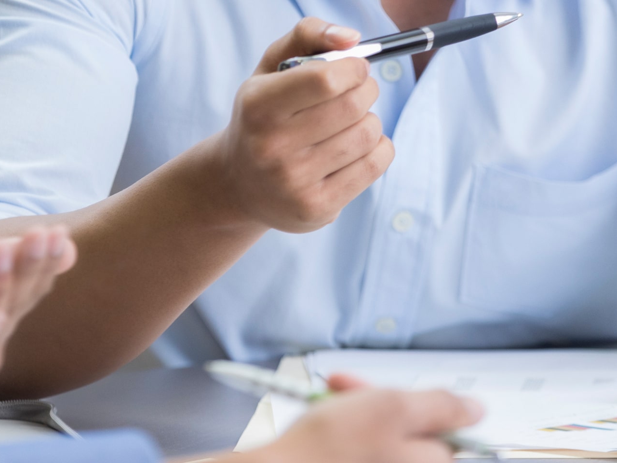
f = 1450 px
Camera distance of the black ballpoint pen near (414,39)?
I'd say 83.8 cm.
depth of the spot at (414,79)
Depth: 117.4 cm.
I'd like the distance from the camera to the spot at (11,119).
92.0 cm, roughly.
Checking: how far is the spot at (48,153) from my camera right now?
Depth: 94.8 cm.
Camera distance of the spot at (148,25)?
Roughly 105.3 cm.
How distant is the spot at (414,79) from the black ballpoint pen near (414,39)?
33.9 cm
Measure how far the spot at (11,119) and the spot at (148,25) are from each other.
About 17.4 cm apart.
